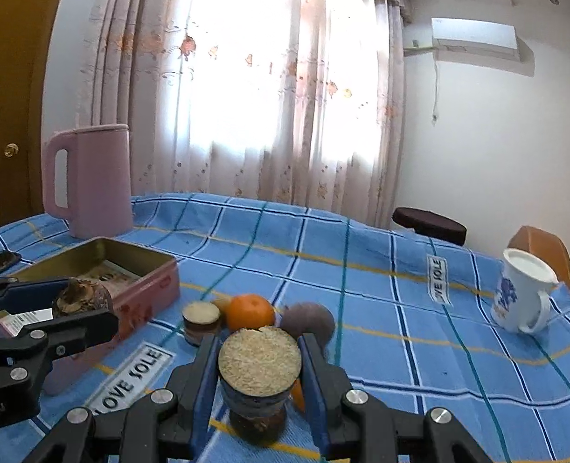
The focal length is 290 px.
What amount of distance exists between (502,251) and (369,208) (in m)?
1.237

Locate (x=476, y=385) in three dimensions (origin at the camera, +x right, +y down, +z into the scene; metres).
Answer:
(0.191, 0.138, 0.201)

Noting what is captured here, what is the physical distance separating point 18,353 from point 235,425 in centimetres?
13.9

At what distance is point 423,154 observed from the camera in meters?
2.317

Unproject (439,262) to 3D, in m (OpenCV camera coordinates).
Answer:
(0.253, 0.043, 0.416)

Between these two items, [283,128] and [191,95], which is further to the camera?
[283,128]

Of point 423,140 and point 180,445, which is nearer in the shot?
point 180,445

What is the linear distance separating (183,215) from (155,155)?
2.280 feet

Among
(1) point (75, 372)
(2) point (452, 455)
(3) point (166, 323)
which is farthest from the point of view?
(3) point (166, 323)

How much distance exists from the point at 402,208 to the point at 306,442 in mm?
2240

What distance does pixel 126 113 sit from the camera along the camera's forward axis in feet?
3.072

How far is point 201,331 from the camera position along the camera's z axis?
0.754 feet

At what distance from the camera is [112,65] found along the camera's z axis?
814mm

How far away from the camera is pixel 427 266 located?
416 millimetres

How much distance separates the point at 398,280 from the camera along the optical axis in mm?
410

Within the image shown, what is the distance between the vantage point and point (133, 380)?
0.178 meters

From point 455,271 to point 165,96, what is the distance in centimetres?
118.0

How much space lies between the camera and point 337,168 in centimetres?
191.6

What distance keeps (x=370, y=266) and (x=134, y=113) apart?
105.8 centimetres

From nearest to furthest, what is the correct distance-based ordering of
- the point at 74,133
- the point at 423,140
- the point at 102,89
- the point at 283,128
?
the point at 74,133
the point at 102,89
the point at 283,128
the point at 423,140

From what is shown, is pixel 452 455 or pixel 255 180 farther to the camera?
pixel 255 180

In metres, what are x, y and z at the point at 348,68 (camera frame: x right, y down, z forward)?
(0.467, -1.156, 1.750)

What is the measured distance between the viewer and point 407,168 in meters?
2.428
